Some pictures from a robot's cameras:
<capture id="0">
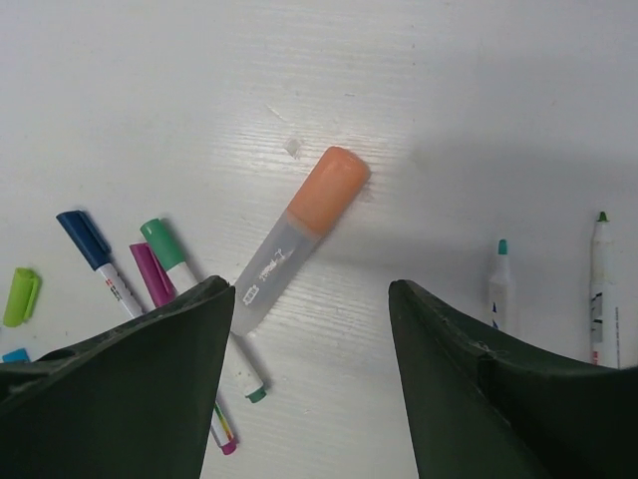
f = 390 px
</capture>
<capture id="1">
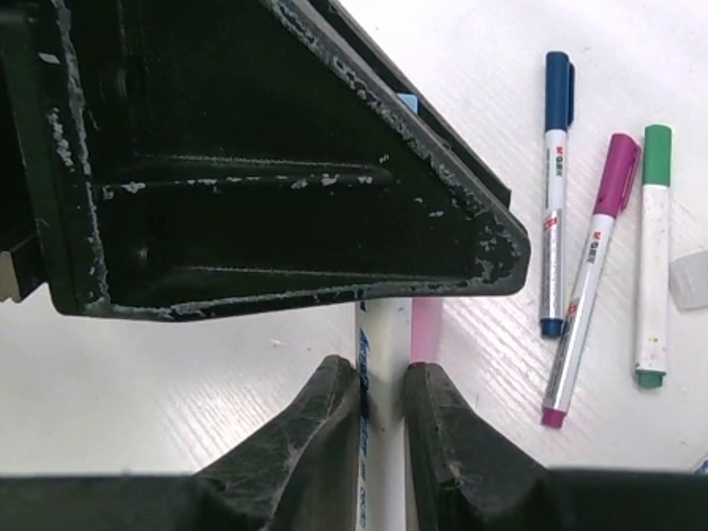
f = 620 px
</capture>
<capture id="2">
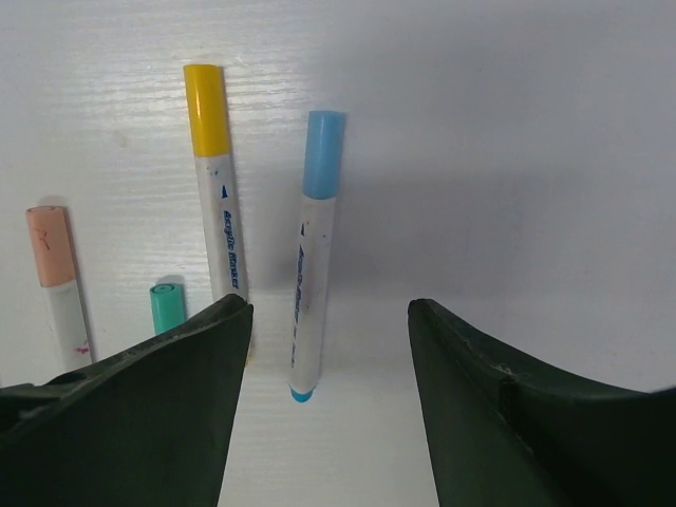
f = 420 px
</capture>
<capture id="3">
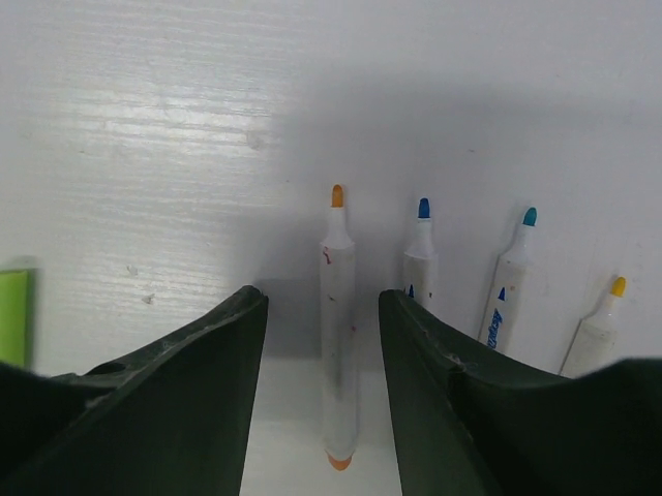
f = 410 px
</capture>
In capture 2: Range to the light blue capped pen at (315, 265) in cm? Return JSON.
{"result_cm": 16.8}

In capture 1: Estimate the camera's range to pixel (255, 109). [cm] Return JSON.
{"result_cm": 10.9}

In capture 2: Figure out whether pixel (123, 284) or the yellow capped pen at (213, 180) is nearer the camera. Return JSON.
{"result": "yellow capped pen at (213, 180)"}

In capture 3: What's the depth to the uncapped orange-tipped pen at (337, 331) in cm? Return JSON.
{"result_cm": 15.5}

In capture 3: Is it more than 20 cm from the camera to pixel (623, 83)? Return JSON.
{"result": false}

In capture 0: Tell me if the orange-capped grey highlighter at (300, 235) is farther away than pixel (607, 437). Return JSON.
{"result": true}

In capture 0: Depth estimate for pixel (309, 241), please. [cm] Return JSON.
{"result_cm": 20.1}

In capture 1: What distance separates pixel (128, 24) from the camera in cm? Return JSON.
{"result_cm": 10.2}

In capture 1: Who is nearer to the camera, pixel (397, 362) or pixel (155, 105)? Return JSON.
{"result": "pixel (155, 105)"}

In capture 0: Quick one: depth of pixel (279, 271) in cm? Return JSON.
{"result_cm": 20.7}

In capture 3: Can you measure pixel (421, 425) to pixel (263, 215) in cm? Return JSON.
{"result_cm": 8.8}

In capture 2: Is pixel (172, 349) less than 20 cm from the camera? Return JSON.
{"result": true}

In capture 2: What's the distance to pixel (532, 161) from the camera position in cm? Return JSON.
{"result_cm": 15.8}

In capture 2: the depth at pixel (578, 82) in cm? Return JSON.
{"result_cm": 14.8}

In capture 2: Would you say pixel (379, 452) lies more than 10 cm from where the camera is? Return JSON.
{"result": true}

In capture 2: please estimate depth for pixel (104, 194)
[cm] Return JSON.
{"result_cm": 16.2}

